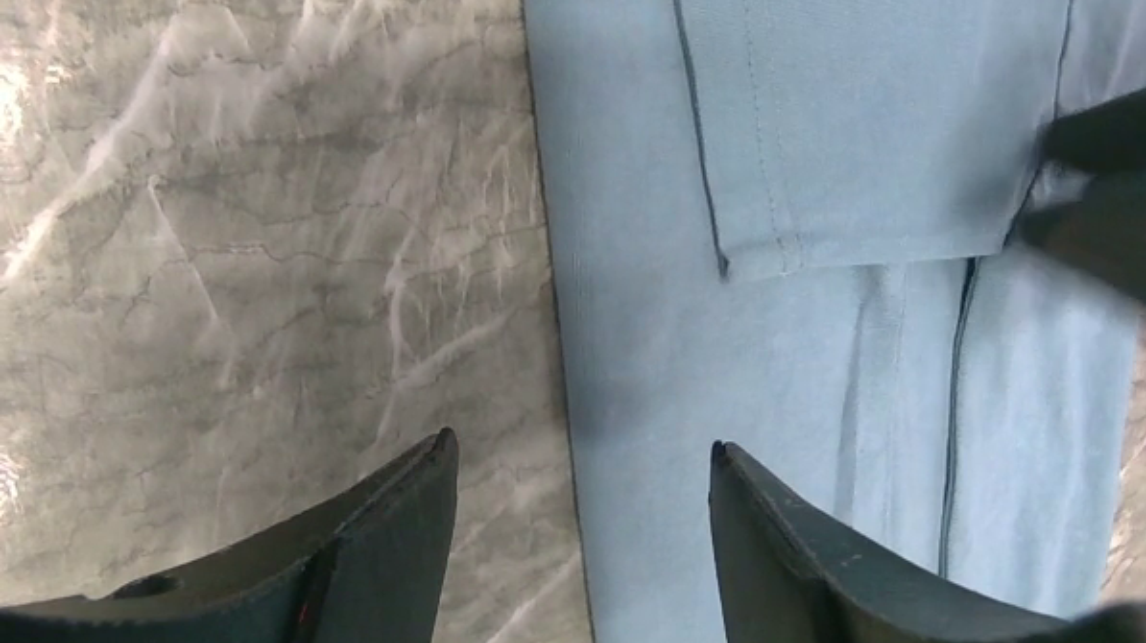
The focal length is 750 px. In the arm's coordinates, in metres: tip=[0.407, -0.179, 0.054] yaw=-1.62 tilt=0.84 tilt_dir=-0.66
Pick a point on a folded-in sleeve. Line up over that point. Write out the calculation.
Folded-in sleeve: at (845, 93)
Going straight down, the gripper lands at: (501, 407)
Gap right in the image: about 0.104 m
Gap up in the image: about 0.079 m
Image right, in the arm's axes = (cos(yaw), sin(yaw)) = (cos(-1.62), sin(-1.62)) = (-0.049, -0.999)
Image up, in the arm's axes = (-sin(yaw), cos(yaw)) = (0.999, -0.049)
Move = gap right * image right + gap up * image up = 0.104 * (-0.049, -0.999) + 0.079 * (0.999, -0.049) = (0.074, -0.108) m
Goal = tip + move = (0.407, -0.179) + (0.074, -0.108) = (0.481, -0.287) m
Distance to move = sqrt(0.074^2 + (-0.108)^2) = 0.131 m
Lined up before the move (within 0.02 m)? 0.131 >= 0.02, so no
